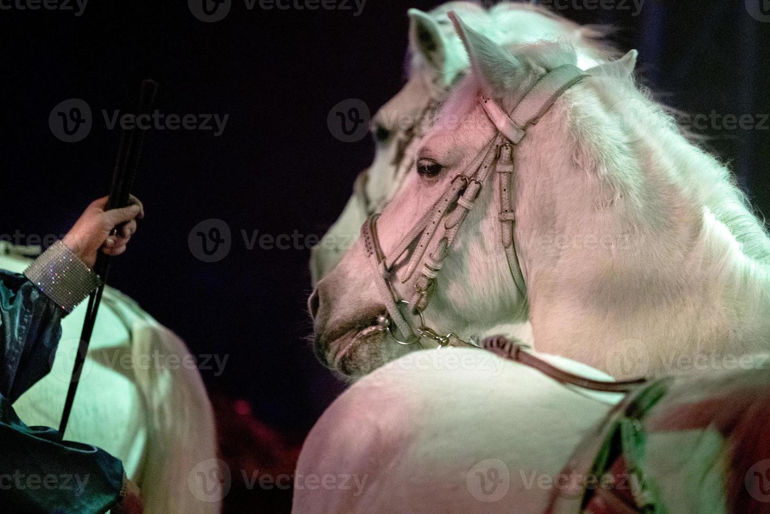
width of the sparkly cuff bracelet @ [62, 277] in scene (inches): 3
